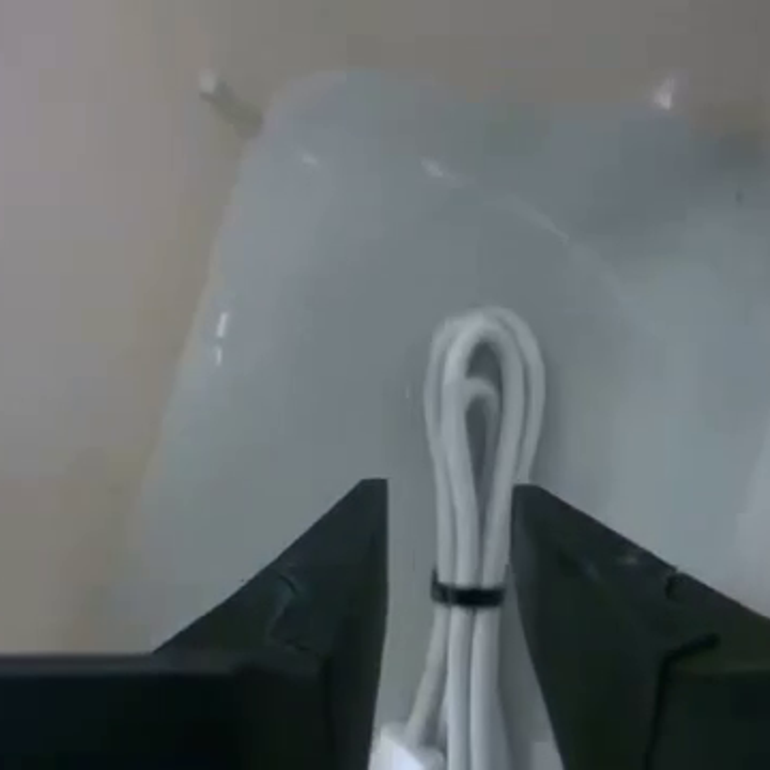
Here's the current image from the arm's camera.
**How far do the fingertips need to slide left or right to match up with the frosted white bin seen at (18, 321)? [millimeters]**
left: 84 millimeters

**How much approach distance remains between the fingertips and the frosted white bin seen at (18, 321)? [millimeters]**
~37 millimeters

